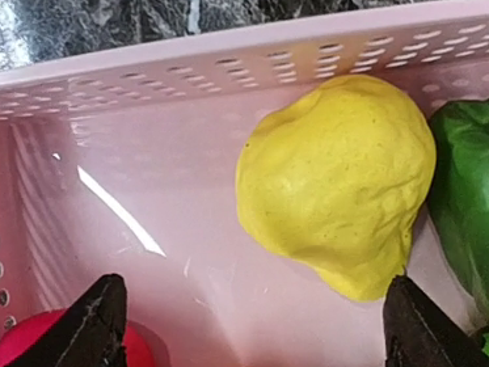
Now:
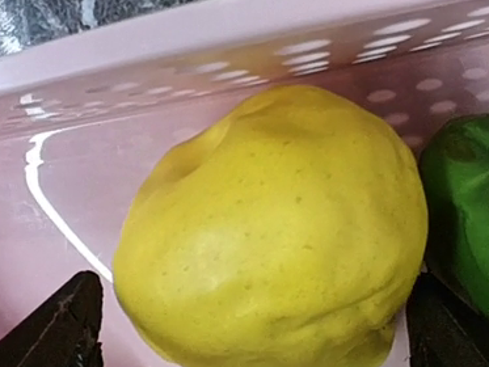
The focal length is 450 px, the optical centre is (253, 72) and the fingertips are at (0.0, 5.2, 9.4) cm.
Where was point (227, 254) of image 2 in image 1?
[335, 151]
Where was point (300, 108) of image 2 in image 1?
[365, 82]
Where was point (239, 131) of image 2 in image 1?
[331, 92]
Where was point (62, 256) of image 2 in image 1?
[153, 207]
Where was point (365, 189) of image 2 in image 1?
[405, 122]
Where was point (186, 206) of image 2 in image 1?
[308, 128]
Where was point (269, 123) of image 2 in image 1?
[349, 88]
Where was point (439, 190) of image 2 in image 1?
[439, 136]
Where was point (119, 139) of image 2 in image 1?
[212, 115]
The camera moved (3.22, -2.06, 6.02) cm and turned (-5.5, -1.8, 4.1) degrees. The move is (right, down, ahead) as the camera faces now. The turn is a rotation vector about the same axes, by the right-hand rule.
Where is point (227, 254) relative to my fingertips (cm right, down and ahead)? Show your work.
In image 1: (335, 151)
Lens distortion: significant, but it mostly cancels in the depth
Without the rotation = (335, 151) rotated by (5.5, 1.8, -4.1) degrees = (353, 101)
Shift in y = 101 − 254 = -153 px
Pixels from centre = 101 − 72 = 29 px
Depth = (focal length × move down − pixels from centre × move ahead) ÷ shift = (450 × (-2.06) − 29 × 6.02) ÷ (-153) = (-927 − 174.58) ÷ (-153) = -1101.58 ÷ (-153) = 7.2 cm
Right of the camera ≈ -0.4 cm
Down from the camera ≈ 3.1 cm
Offset = (right, down, depth) − fingertips = (-0.4, 3.1, 7.2) − (0.0, 5.2, 9.4) = (-0.4, -2.1, -2.2) cm
Would the fingertips close on that exact spot? no
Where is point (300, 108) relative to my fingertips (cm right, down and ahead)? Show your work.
In image 1: (365, 82)
Lens distortion: small
Without the rotation = (365, 82) rotated by (5.5, 1.8, -4.1) degrees = (379, 30)
Shift in x = 379 − 300 = 79 px
Pixels from centre = 379 − 253 = 126 px
Depth = (focal length × move right − pixels from centre × move ahead) ÷ shift = (450 × 3.22 − 126 × 6.02) ÷ 79 = (1449 − 758.52) ÷ 79 = 690.48 ÷ 79 = 8.7 cm
Right of the camera = (x − centre x) × depth ÷ focal length = (300 − 253) × 8.7 ÷ 450 = 0.9 cm
Down from the camera = (y − centre y) × depth ÷ focal length = (108 − 72) × 8.7 ÷ 450 = 0.7 cm
Offset = (right, down, depth) − fingertips = (0.9, 0.7, 8.7) − (0.0, 5.2, 9.4) = (0.9, -4.5, -0.7) cm
Would the fingertips close on that exact spot? no
